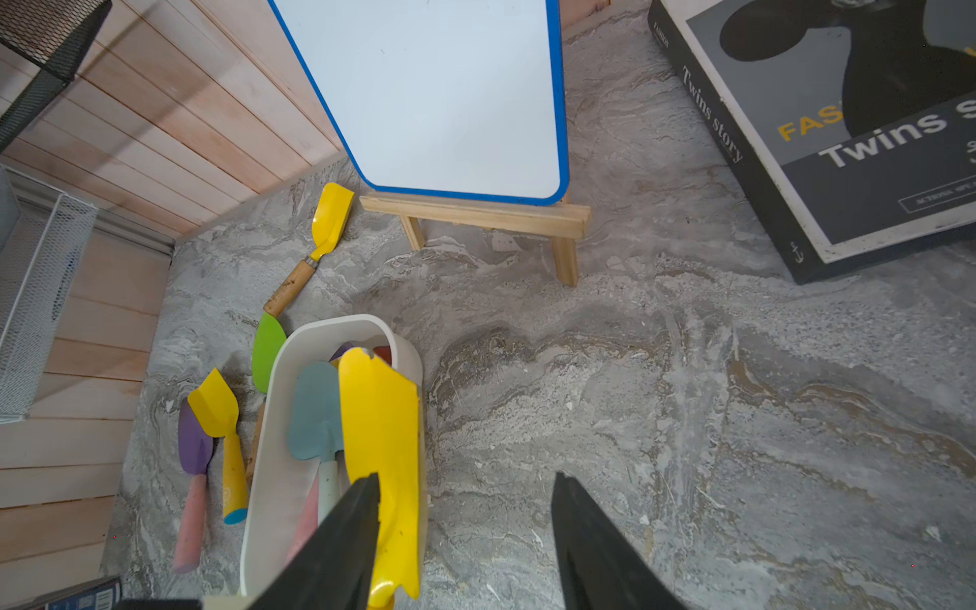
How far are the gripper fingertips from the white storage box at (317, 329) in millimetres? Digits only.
305
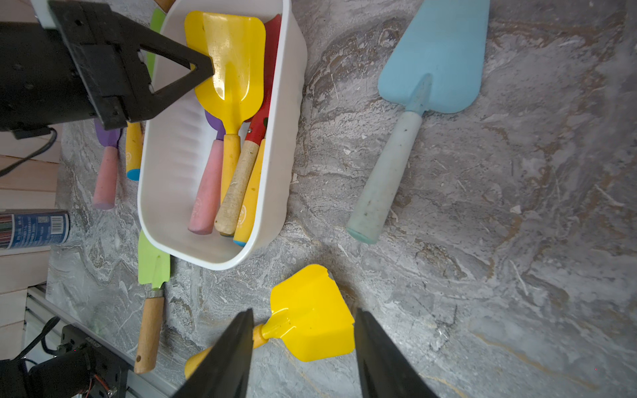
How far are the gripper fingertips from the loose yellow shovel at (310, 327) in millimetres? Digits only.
136
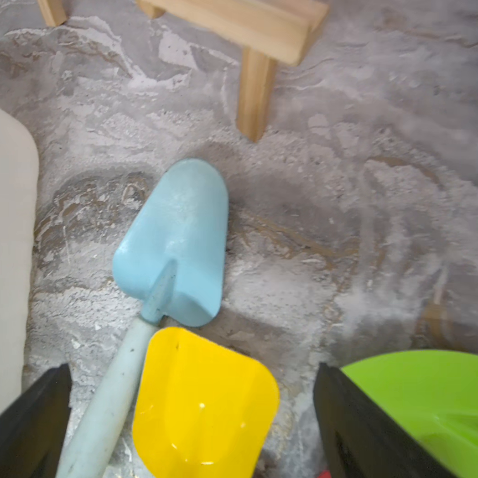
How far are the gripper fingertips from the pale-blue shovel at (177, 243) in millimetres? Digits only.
103
